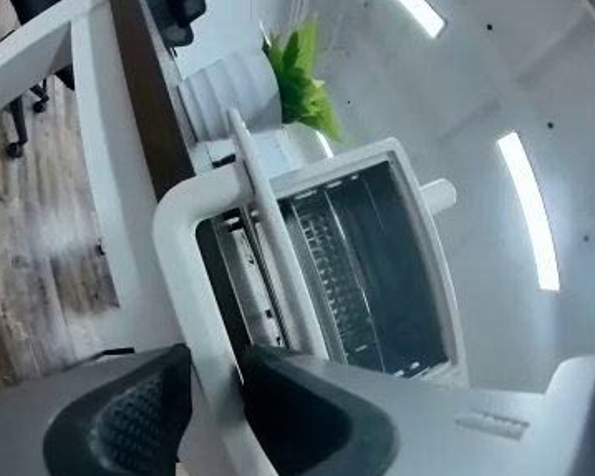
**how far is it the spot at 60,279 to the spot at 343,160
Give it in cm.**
110.1

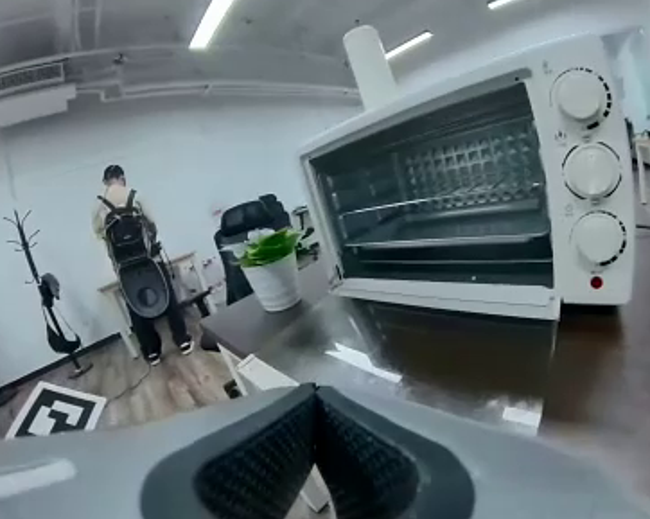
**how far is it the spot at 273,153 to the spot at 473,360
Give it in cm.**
429.0

